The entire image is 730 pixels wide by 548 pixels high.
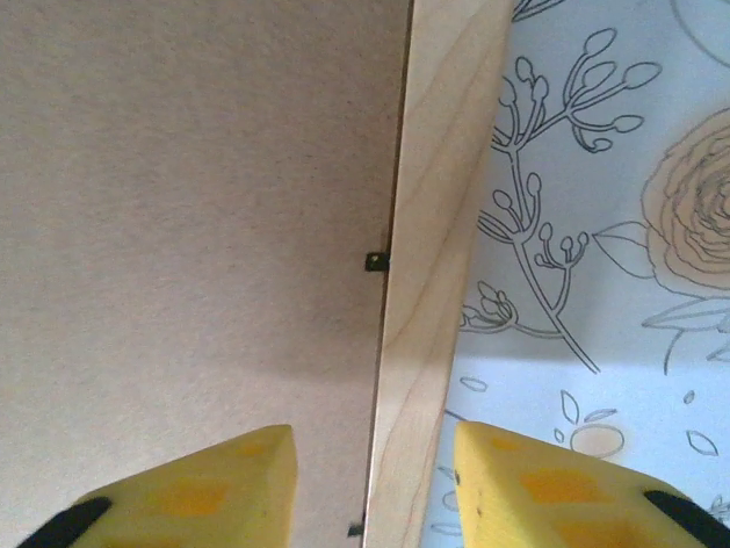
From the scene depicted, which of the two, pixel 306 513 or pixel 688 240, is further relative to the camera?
pixel 306 513

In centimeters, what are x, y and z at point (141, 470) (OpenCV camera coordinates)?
(-6.5, 5.7, 13.0)

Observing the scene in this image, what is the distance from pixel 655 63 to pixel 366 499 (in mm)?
125

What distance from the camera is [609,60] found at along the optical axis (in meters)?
0.081

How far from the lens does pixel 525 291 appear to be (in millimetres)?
102

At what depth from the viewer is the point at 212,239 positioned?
102mm

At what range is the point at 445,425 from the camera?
12.0cm

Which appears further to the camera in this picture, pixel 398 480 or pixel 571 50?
pixel 398 480

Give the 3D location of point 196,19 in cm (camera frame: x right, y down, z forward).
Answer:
(-3.2, -4.8, 8.4)

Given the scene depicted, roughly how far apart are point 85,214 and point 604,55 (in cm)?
11.1

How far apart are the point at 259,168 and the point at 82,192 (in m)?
0.040

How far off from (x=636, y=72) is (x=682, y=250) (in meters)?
0.038

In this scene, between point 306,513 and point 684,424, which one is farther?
point 306,513

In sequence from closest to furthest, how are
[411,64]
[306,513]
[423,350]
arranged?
1. [411,64]
2. [423,350]
3. [306,513]

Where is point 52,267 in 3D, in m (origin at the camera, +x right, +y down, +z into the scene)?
(-0.075, -0.002, 0.108)

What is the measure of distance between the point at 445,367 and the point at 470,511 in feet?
0.105

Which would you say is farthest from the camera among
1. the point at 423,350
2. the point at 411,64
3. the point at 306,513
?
the point at 306,513

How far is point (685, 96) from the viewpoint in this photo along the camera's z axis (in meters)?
0.081

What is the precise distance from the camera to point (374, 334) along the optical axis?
0.358 feet

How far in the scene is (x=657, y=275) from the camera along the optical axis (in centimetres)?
9.5

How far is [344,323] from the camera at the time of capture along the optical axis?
108 millimetres

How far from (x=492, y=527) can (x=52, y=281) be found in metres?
0.110

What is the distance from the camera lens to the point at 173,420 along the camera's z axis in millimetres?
123
